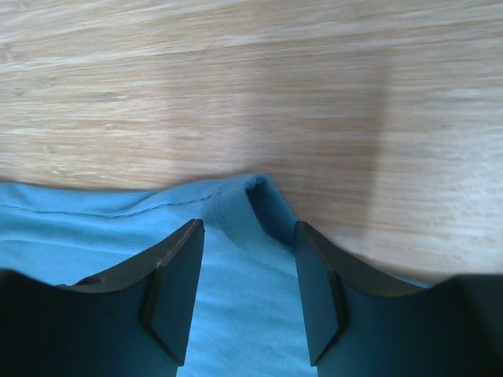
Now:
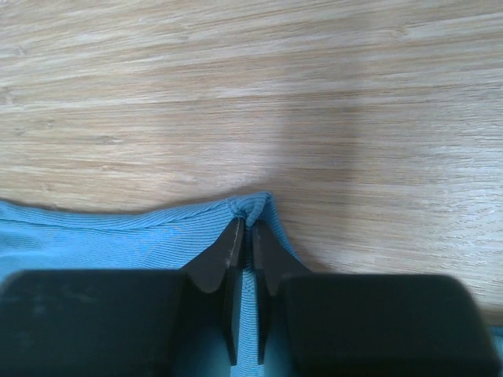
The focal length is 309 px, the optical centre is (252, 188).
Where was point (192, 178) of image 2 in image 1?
[198, 134]
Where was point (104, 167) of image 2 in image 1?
[107, 126]
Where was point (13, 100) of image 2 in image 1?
[14, 58]
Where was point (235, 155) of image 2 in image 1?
[242, 107]
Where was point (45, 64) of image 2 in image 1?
[46, 17]
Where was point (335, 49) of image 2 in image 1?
out of view
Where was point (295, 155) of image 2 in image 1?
[304, 105]
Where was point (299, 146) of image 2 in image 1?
[308, 95]
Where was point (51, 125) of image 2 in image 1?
[53, 83]
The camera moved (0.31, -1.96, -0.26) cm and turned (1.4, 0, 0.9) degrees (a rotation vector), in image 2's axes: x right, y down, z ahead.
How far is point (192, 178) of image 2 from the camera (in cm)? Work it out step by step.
In image 1: (198, 134)
Lens distortion: small
Without the rotation = (198, 134) rotated by (-1.4, 0, -0.9) degrees = (197, 143)
Shift in y = 143 - 178 = -35 px
Pixels from centre = 143 - 188 = -45 px
Depth = (focal length × move down - pixels from centre × move ahead) / shift = (309 × (-1.96) - (-45) × (-0.26)) / (-35) = (-605.64 - 11.7) / (-35) = -617.34 / (-35) = 17.6 cm
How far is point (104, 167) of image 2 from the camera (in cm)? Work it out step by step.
In image 1: (107, 126)
Lens distortion: small
Without the rotation = (107, 126) rotated by (-1.4, 0, -0.9) degrees = (107, 136)
Shift in y = 136 - 167 = -31 px
Pixels from centre = 136 - 188 = -52 px
Depth = (focal length × move down - pixels from centre × move ahead) / shift = (309 × (-1.96) - (-52) × (-0.26)) / (-31) = (-605.64 - 13.52) / (-31) = -619.16 / (-31) = 20.0 cm
